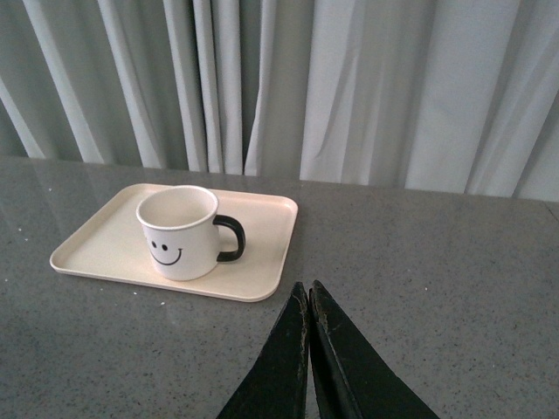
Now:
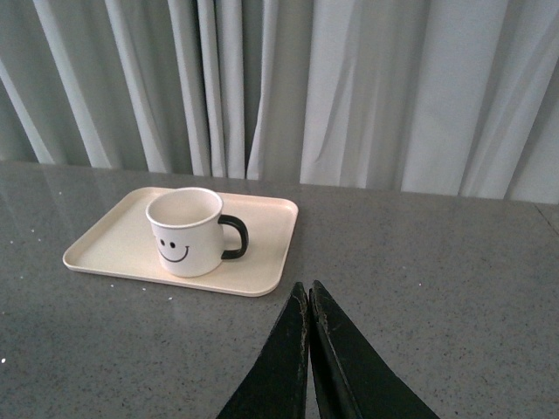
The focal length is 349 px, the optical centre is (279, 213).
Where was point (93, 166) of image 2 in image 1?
[84, 161]
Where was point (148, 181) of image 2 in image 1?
[141, 177]
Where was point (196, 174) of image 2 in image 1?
[191, 169]
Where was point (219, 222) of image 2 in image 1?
[214, 223]
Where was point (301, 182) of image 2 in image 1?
[301, 178]
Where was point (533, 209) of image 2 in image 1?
[542, 208]
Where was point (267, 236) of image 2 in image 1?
[265, 236]
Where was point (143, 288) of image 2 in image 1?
[134, 292]
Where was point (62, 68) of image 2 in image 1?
[50, 59]
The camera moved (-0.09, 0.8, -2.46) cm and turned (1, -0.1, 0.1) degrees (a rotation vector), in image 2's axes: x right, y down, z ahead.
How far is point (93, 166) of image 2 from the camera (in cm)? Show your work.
Match in image 1: (84, 161)
Lens distortion: small
Corrected for the turn = (84, 161) rotated by (-1, 0.1, -0.1) degrees = (85, 168)
Disparity in x = 85 - 93 = -8 px, too small to triangulate
Estimated depth ≈ 76.3 cm
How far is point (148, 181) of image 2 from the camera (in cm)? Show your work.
Match in image 1: (141, 177)
Lens distortion: small
Corrected for the turn = (141, 177) rotated by (-1, 0.1, -0.1) degrees = (142, 183)
Disparity in x = 142 - 148 = -6 px, too small to triangulate
Estimated depth ≈ 70.2 cm
